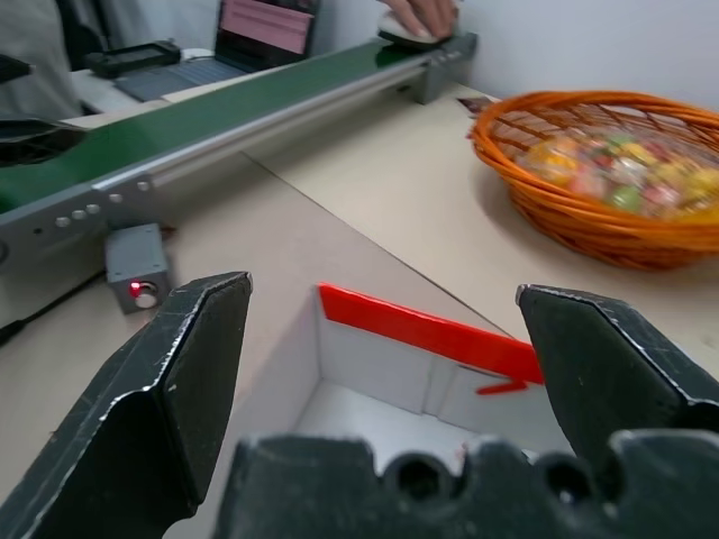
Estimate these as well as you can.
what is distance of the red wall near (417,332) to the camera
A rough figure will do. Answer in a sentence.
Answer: The camera is 214 mm from the red wall near (417,332).
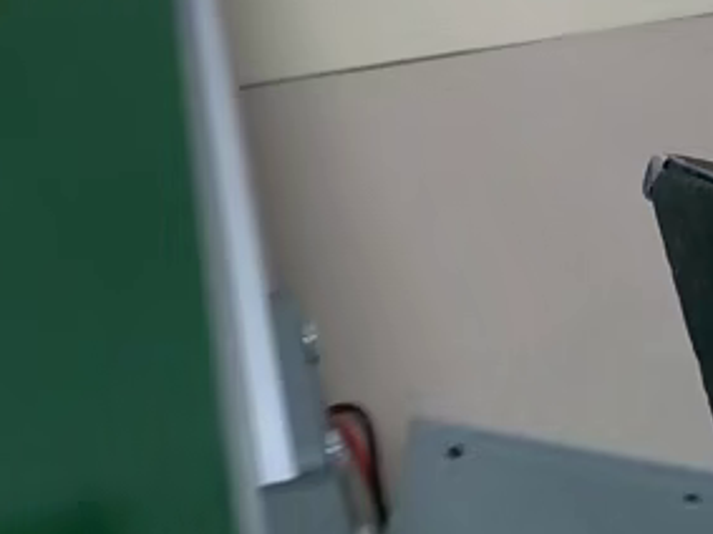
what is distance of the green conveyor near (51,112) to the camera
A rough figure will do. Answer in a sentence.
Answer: The camera is 214 mm from the green conveyor near (51,112).
